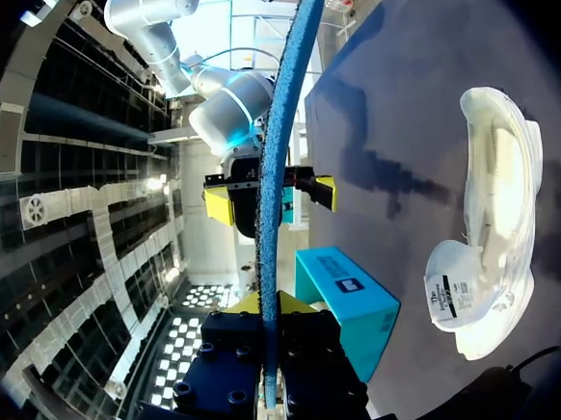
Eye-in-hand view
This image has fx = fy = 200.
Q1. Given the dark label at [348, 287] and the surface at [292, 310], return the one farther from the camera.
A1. The dark label at [348, 287].

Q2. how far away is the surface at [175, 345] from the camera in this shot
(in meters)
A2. 5.097 m.

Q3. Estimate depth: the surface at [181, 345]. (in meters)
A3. 5.177 m.

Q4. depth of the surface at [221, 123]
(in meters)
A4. 0.334 m.

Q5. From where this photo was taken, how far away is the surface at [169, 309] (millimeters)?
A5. 6579 mm.

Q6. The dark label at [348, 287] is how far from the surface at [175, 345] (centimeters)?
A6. 739.1 cm.

